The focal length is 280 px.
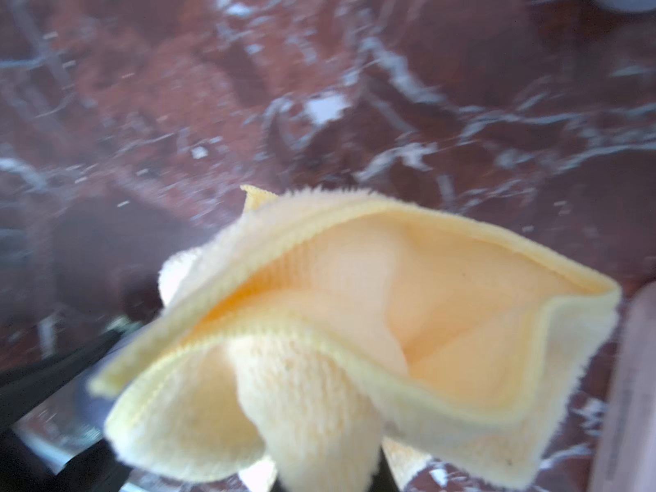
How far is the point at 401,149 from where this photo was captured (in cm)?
14.8

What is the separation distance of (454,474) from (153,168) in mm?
286

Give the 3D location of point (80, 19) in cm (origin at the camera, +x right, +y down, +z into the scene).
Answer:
(-13.7, -11.7, 15.6)

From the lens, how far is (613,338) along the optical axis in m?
0.157

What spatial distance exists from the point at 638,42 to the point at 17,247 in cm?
38.6

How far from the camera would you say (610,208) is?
0.140 m

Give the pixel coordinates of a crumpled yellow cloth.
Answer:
(373, 340)

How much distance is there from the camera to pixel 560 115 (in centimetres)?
13.3

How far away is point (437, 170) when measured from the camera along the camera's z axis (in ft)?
0.486

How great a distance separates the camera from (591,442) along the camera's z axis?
0.178 meters

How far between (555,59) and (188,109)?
0.190 m

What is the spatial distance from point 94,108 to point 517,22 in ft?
0.763

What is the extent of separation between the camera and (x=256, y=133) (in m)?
0.158

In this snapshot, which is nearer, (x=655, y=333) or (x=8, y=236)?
(x=655, y=333)

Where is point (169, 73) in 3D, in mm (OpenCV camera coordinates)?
(-89, -90, 157)

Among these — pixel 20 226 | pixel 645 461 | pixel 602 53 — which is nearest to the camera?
pixel 602 53

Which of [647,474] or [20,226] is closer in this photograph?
[647,474]

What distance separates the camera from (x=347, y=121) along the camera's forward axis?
0.488 feet
